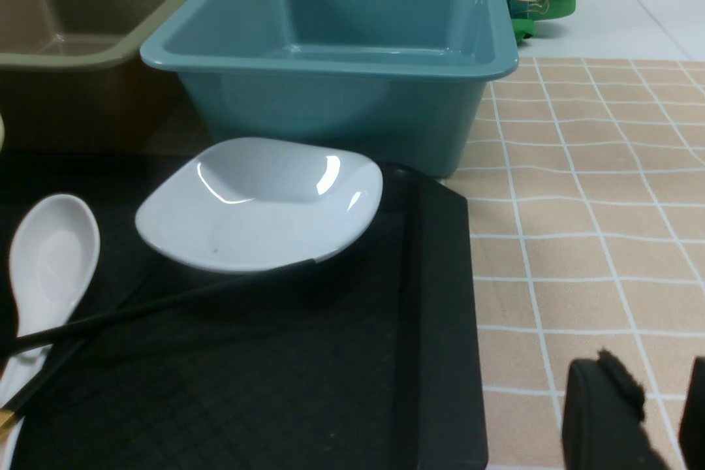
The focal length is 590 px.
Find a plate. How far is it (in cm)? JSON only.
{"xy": [261, 202], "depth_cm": 38.5}
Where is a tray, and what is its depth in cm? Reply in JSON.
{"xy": [294, 391], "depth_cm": 27.5}
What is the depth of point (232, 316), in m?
0.312
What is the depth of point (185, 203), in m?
0.356
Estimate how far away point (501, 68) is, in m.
0.358
